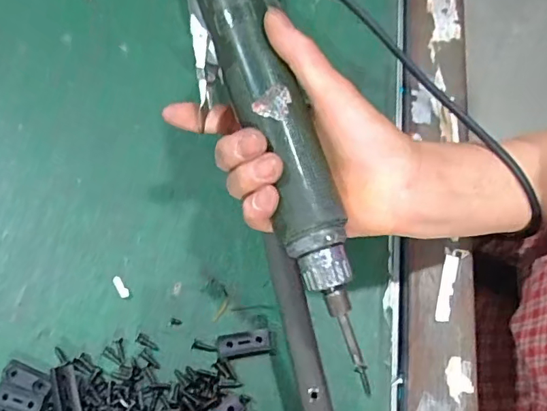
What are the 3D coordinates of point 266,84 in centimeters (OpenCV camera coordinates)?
(-0.4, -6.6, 27.3)

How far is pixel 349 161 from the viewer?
277 millimetres

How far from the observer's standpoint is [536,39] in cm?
155.2

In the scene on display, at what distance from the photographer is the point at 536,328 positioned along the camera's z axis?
1.043 feet

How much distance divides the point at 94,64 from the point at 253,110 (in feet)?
0.71

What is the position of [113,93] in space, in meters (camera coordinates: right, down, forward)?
(-0.131, -0.092, 0.412)

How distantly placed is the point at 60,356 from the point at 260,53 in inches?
9.48

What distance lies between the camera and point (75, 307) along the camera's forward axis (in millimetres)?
353

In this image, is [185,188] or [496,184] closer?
[496,184]

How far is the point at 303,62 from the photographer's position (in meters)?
0.28

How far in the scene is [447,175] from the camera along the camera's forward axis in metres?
0.29

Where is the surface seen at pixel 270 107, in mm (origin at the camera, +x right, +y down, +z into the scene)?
(-2, -53, 270)

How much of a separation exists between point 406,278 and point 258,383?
0.413ft

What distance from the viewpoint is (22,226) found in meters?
0.37

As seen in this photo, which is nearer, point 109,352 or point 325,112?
point 325,112

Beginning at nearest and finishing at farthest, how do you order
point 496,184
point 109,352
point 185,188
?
1. point 496,184
2. point 109,352
3. point 185,188

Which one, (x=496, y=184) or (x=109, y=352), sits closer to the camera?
(x=496, y=184)

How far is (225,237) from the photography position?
1.212 feet

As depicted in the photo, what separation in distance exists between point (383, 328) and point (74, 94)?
0.30m

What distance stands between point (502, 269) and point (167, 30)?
0.36 meters

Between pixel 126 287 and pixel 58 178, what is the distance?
0.10m

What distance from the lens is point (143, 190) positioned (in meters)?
0.38

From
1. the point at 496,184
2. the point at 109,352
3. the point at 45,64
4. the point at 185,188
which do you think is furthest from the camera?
the point at 45,64
